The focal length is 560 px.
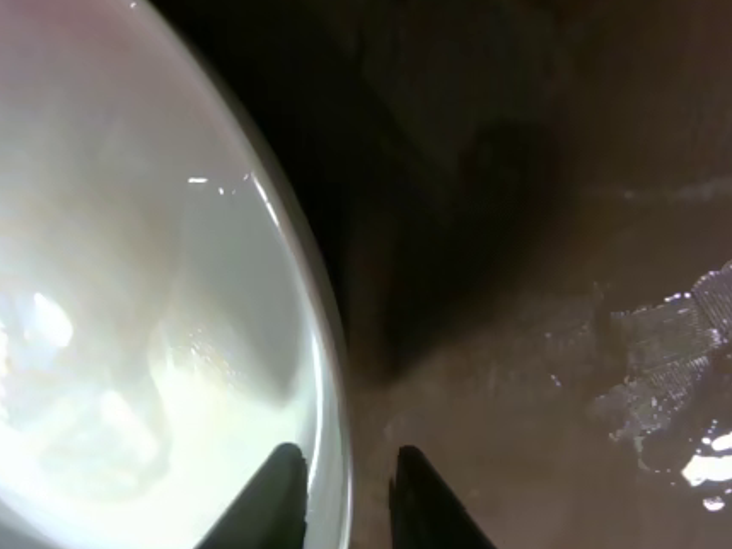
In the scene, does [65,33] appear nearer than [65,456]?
Yes

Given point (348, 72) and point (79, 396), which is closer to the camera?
point (348, 72)

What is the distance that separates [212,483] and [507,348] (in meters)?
0.07

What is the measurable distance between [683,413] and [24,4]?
0.431 feet

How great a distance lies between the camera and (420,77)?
8.6cm

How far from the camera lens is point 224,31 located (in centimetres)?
9.4

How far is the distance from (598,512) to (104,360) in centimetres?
10.5

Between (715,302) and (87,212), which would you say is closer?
(715,302)

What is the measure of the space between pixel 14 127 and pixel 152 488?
8.4cm

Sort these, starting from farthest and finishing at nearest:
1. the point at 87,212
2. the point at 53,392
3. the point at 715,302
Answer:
the point at 53,392 > the point at 87,212 > the point at 715,302

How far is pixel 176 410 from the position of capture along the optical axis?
0.12 m

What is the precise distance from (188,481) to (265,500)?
0.06 meters

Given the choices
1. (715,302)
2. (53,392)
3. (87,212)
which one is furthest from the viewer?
(53,392)

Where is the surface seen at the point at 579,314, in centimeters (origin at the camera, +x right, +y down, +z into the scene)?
(3.5, 0.7, 9.3)

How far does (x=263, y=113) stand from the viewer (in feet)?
0.32

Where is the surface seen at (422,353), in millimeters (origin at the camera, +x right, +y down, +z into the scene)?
(11, 15, 107)

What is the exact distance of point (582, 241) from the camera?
0.288 feet

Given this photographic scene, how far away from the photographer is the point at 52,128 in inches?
3.94

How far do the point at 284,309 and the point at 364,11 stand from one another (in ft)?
0.17

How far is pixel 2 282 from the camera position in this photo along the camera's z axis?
0.388 ft

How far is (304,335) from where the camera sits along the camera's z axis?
101 millimetres

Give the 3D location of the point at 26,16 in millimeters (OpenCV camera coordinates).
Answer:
(-59, -45, 93)

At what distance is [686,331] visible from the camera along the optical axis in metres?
0.09
